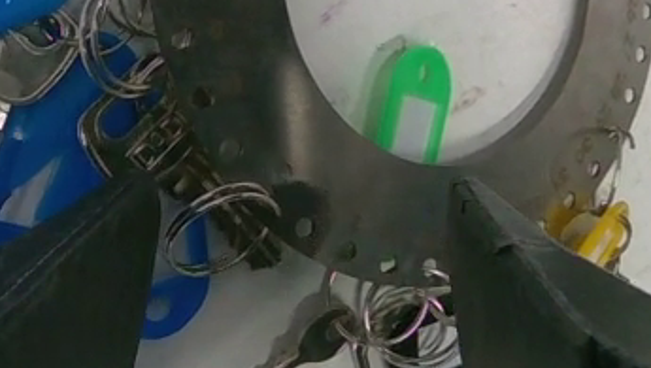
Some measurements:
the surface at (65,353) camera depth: 10 centimeters
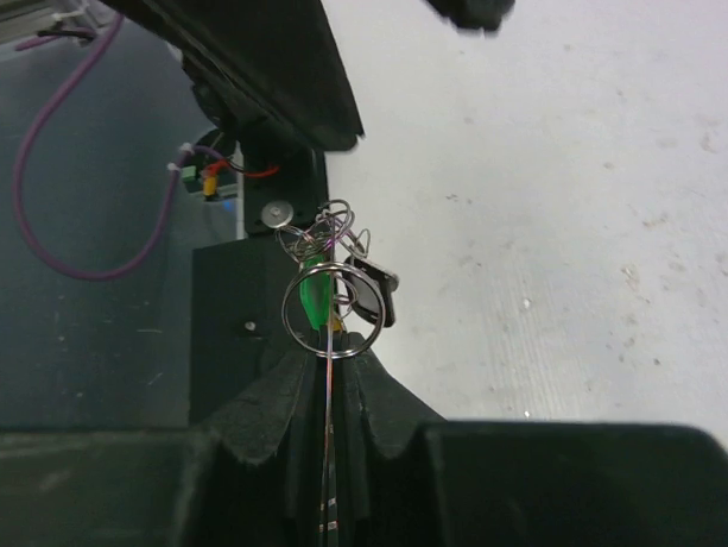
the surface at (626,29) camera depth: 49 centimeters
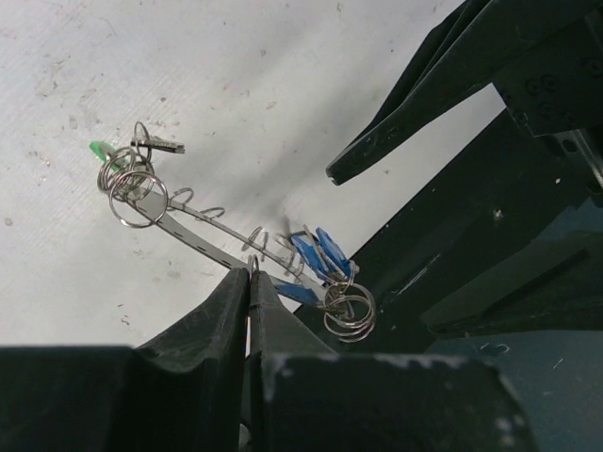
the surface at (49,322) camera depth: 34 centimeters
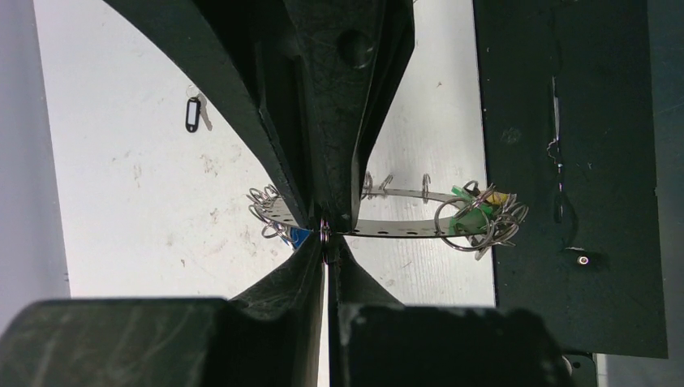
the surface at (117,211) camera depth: 56 centimeters
